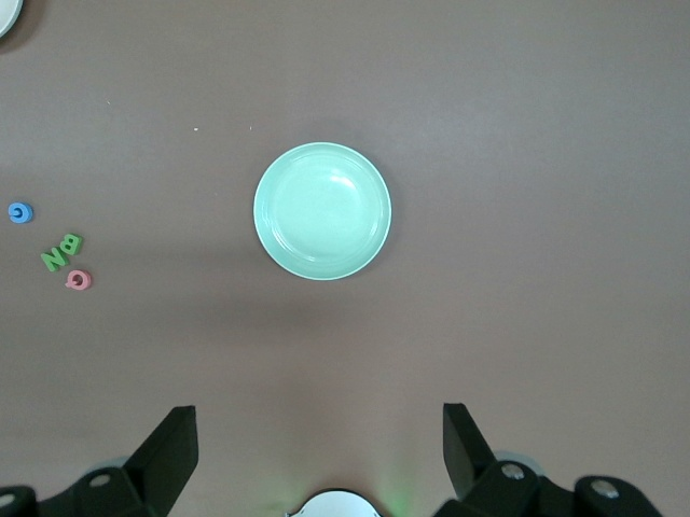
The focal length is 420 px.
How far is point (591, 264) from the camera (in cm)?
62.3
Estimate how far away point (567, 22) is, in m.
0.56
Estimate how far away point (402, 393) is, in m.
0.67
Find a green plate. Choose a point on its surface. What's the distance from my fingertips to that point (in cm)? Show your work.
Where the fingertips would meet: at (319, 411), depth ~ 16.4 cm
Green plate: at (323, 210), depth ~ 62.1 cm
Ahead = object depth - fingertip depth = 62.1 - 16.4 = 45.7 cm
Right of the fingertips ~ -2.4 cm
Down from the fingertips ~ -13.4 cm
Total distance = sqrt(ahead**2 + right**2 + down**2) = sqrt(45.7**2 + (-2.4)**2 + (-13.4)**2) = 47.7 cm
